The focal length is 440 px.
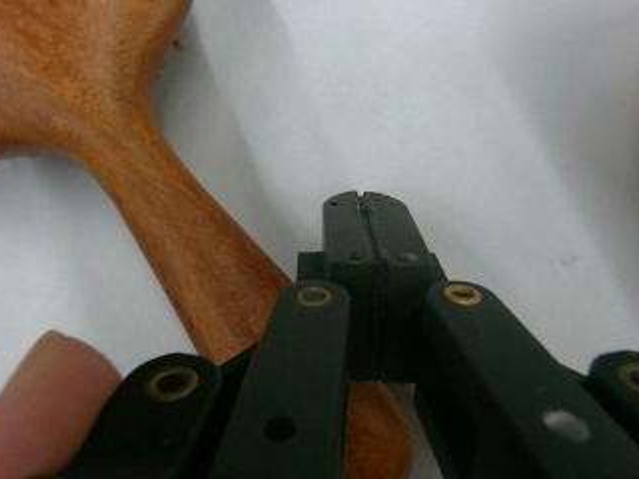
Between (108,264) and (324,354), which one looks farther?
(108,264)

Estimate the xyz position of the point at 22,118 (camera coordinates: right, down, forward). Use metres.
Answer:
(-0.066, -0.027, 0.098)

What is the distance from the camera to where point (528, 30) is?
0.405ft

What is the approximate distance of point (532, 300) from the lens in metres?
0.106

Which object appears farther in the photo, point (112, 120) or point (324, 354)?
point (112, 120)

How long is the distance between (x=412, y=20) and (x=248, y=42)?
0.049m

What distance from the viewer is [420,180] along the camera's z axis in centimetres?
11.5

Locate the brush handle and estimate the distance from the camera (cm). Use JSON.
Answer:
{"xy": [178, 240], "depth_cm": 9.6}

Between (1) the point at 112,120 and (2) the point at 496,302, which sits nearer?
(2) the point at 496,302

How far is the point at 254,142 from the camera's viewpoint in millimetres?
122

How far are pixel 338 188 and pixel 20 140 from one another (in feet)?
0.249

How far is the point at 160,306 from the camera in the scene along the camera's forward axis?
0.372ft

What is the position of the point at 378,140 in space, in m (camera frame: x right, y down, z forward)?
(0.016, -0.027, 0.119)

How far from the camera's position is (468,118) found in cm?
11.8

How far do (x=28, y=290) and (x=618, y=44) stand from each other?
0.177 meters

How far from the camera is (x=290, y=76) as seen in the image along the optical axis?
12.6cm

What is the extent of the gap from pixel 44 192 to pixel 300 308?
0.314 feet

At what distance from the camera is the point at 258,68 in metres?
0.128
